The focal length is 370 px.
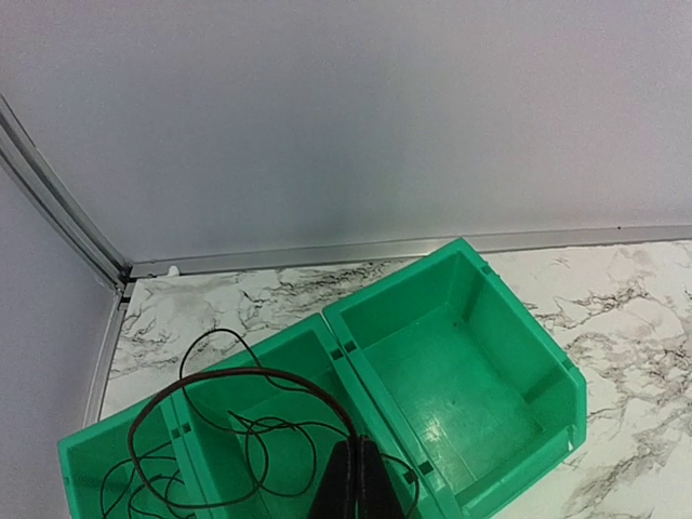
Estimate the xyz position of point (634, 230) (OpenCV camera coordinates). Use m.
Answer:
(0.339, -0.043, 0.348)

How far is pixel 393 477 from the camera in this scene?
186 millimetres

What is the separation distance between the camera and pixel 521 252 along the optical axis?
0.350m

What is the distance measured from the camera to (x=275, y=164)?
0.307 meters

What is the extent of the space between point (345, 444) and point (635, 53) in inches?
13.01

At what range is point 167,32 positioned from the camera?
20.0 centimetres

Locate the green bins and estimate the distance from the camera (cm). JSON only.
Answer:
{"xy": [508, 324], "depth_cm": 24.3}

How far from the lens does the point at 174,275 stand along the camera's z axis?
39.7 centimetres

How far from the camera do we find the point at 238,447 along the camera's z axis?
0.258 m

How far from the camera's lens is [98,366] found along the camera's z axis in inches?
13.94

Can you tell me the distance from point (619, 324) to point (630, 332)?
0.051 ft

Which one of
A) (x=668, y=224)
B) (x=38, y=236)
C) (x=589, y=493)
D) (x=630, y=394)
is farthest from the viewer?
(x=668, y=224)

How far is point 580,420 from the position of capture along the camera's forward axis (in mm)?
202

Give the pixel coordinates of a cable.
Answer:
[260,371]

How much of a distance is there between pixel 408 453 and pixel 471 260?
0.142m

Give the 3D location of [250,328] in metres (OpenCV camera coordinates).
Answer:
(-0.098, 0.058, 0.336)

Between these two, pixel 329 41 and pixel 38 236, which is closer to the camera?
pixel 329 41

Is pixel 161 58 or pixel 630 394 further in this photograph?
pixel 630 394

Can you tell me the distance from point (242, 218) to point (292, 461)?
0.237m
